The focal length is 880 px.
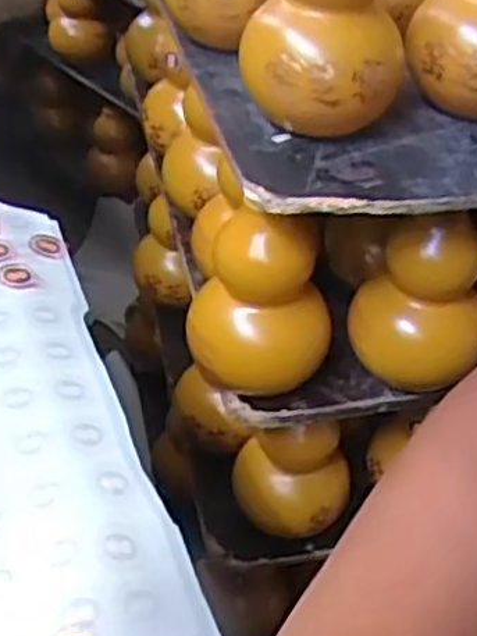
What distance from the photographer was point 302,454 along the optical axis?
724 mm

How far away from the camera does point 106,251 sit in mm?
1481

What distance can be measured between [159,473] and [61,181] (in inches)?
22.07

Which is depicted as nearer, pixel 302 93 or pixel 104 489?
pixel 104 489

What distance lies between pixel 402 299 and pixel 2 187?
981 millimetres

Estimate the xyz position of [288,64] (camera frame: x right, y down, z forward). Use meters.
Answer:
(0.029, -0.148, 0.512)

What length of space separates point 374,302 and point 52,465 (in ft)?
0.904

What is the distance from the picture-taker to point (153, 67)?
3.138 ft

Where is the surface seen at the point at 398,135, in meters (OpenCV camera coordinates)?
(0.105, -0.119, 0.570)

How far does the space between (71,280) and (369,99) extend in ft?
0.724

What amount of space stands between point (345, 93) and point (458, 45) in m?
0.097

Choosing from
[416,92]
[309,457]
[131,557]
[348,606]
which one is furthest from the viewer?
[309,457]

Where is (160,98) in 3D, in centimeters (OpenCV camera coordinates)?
(-7.4, -21.0, 84.5)

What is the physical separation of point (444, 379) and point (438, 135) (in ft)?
0.593

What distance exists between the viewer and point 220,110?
1.921ft

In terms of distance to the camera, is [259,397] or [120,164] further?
[120,164]

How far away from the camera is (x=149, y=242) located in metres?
0.977

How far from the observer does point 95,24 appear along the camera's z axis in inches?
56.94

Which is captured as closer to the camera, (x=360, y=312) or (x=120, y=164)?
(x=360, y=312)

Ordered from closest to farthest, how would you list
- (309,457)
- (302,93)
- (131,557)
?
(131,557)
(302,93)
(309,457)

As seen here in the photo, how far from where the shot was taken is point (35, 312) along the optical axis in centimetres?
54.1

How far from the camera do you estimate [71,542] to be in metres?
0.415

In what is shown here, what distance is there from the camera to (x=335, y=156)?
54.0 centimetres
